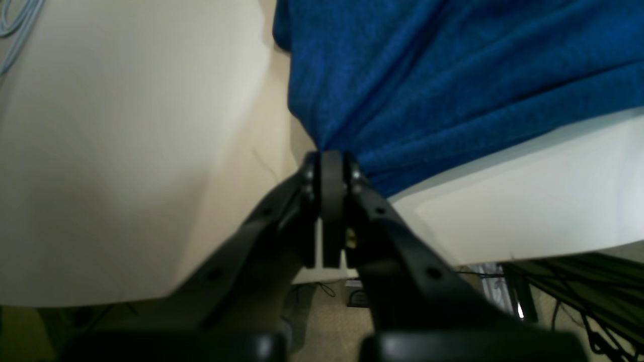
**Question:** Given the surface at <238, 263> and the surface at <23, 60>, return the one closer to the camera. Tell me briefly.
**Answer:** The surface at <238, 263>, by the look of it.

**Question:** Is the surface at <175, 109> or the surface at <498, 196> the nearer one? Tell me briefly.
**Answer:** The closer one is the surface at <498, 196>.

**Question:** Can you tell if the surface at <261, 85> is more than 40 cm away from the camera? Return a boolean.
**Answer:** false

